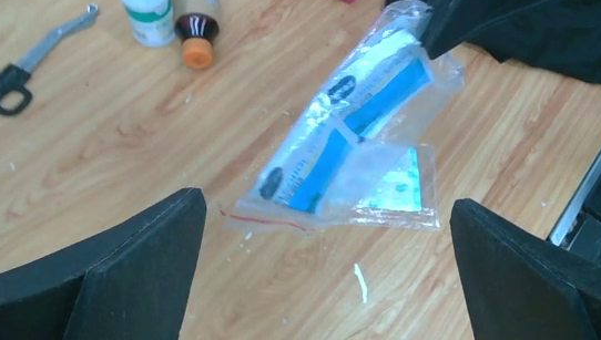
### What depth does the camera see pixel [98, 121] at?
0.461 meters.

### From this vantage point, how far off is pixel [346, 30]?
0.526 meters.

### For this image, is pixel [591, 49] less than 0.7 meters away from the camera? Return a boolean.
True

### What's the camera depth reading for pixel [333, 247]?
0.432 meters.

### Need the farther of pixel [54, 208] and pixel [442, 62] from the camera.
Pixel [54, 208].

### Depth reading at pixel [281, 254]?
0.426 meters.

